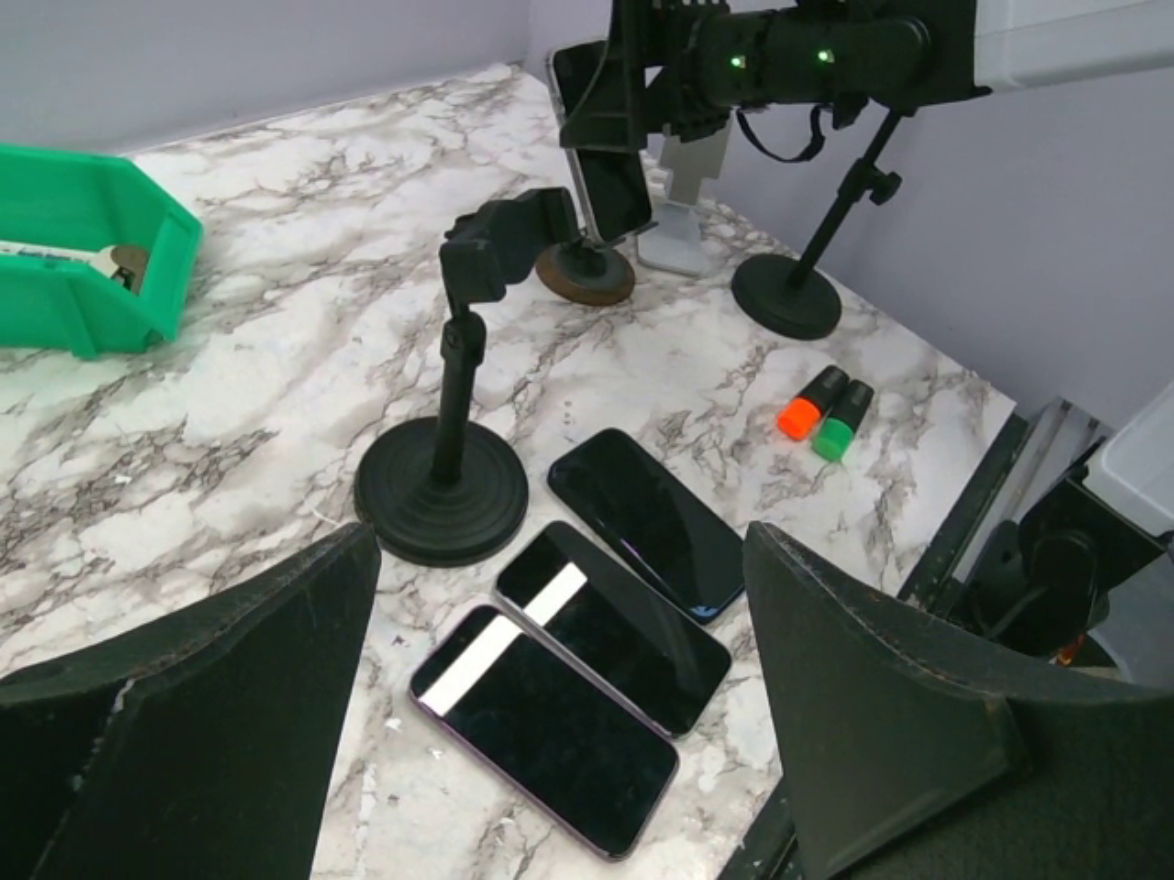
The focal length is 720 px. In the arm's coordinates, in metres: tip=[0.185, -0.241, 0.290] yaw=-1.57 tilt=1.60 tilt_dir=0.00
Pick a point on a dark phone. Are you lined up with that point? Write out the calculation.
Dark phone: pixel (609, 481)
Where the gripper would land, going straight down: (449, 852)
Offset right in the image ~ 0.080 m
Offset up in the image ~ 0.232 m
Image right, in the arm's axes = (cos(yaw), sin(yaw)) = (cos(-1.57), sin(-1.57)) = (0.001, -1.000)
Image up, in the arm's axes = (-sin(yaw), cos(yaw)) = (1.000, 0.001)
Move = offset right * image right + offset up * image up = 0.080 * (0.001, -1.000) + 0.232 * (1.000, 0.001) = (0.232, -0.080) m
Goal = tip + move = (0.185, -0.241) + (0.232, -0.080) = (0.417, -0.321) m
Distance to move = sqrt(0.232**2 + (-0.080)**2) = 0.245 m
Lined up (within 0.02 m)? 0.245 >= 0.02, so no
